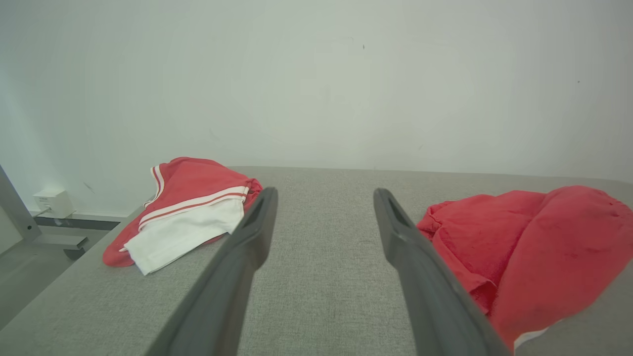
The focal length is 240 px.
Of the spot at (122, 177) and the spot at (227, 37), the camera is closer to the spot at (227, 37).
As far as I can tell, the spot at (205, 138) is 667 millimeters from the camera.
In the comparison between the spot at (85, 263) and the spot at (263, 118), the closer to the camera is the spot at (85, 263).
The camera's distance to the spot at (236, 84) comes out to 607 millimeters.
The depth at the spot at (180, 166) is 403 millimeters.
